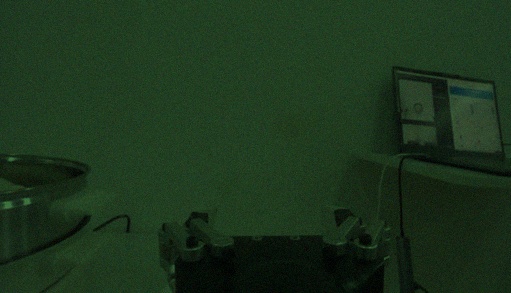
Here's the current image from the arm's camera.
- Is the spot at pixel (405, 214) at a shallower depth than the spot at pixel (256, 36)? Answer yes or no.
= No.
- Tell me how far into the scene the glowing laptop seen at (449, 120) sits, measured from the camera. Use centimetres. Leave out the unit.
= 80.6
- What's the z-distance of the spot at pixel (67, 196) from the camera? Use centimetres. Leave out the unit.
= 32.8
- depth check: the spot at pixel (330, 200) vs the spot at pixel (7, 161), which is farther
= spot at pixel (330, 200)
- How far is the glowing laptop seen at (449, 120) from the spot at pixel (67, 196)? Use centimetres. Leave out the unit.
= 97.2
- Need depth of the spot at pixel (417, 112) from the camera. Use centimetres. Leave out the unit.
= 78.5
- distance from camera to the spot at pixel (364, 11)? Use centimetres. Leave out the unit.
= 81.1
